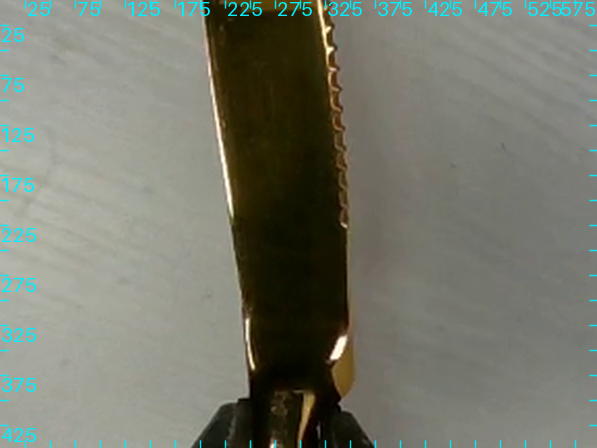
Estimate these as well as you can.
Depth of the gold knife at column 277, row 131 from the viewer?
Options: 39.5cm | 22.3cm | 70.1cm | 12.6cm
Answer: 12.6cm
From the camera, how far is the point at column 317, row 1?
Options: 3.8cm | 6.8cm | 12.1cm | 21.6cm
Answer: 12.1cm
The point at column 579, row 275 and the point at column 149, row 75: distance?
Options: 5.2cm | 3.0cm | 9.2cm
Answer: 9.2cm
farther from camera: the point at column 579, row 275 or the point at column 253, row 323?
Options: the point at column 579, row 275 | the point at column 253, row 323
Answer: the point at column 579, row 275
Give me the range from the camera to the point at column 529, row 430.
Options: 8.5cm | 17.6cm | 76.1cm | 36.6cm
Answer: 17.6cm
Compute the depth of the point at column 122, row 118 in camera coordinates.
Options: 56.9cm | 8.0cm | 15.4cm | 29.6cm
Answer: 15.4cm
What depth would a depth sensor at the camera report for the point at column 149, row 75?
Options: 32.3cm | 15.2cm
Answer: 15.2cm
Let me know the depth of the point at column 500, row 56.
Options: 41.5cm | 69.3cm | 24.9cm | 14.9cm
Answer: 14.9cm
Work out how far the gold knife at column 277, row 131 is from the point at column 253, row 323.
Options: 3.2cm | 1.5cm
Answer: 3.2cm
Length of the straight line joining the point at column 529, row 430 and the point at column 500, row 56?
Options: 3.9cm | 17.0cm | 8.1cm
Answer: 8.1cm
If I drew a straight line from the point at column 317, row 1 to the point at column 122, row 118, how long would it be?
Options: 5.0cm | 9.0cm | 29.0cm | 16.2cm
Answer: 5.0cm
